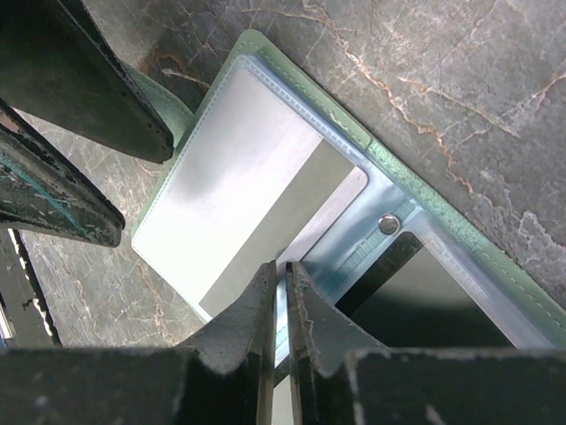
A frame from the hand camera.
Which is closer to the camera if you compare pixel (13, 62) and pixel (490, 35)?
pixel (490, 35)
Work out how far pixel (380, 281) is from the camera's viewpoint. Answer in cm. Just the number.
12.3
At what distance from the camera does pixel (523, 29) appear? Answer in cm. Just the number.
10.8
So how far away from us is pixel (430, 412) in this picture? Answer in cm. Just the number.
3.0
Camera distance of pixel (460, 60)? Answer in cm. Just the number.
11.7
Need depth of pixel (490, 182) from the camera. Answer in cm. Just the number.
11.8
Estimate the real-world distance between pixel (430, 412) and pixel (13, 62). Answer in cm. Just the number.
16.4
